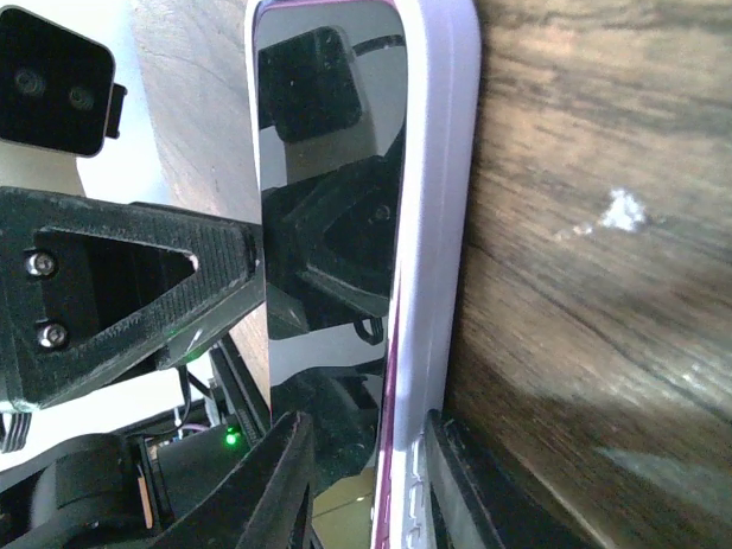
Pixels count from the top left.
Relative to the camera, the spot at (166, 514) is deeper than the spot at (526, 238) by 22.6 cm.
Of the spot at (299, 529) and the spot at (715, 121), the one farther from the camera is the spot at (299, 529).
Out of the spot at (8, 289) and the spot at (236, 447), closest to the camera is the spot at (8, 289).
